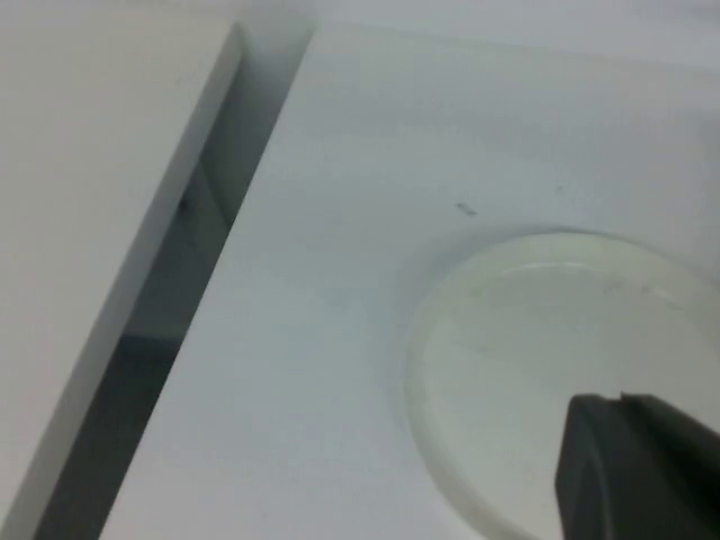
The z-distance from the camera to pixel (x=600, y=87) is 48 centimetres.
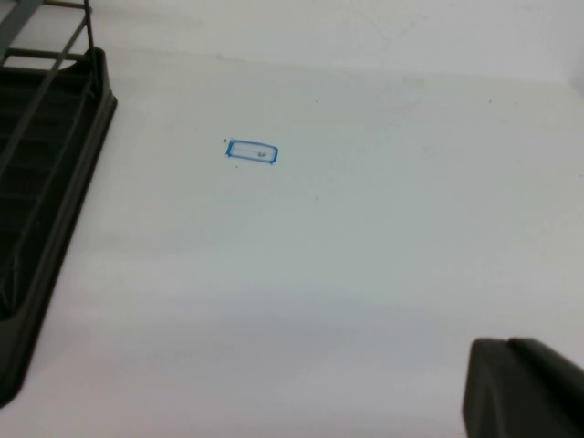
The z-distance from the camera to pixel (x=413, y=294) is 33 centimetres.
